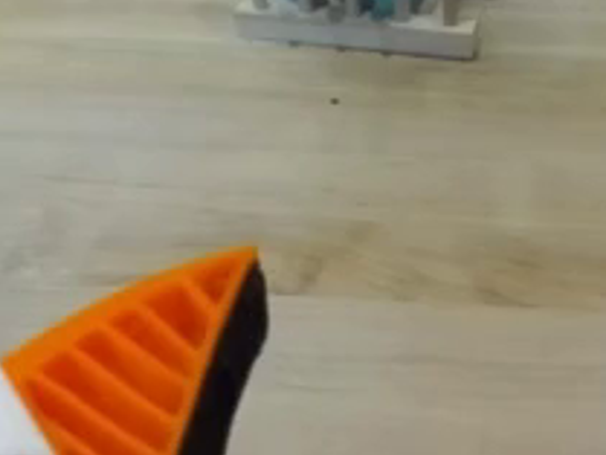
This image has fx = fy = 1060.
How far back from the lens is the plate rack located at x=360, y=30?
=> 0.542 meters
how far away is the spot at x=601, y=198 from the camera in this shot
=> 0.441 meters
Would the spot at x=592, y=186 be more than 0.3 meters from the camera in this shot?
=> yes
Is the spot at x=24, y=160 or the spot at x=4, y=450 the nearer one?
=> the spot at x=4, y=450
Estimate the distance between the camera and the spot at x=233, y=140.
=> 0.497 meters
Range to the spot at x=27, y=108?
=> 0.533 meters
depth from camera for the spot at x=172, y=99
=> 0.527 meters
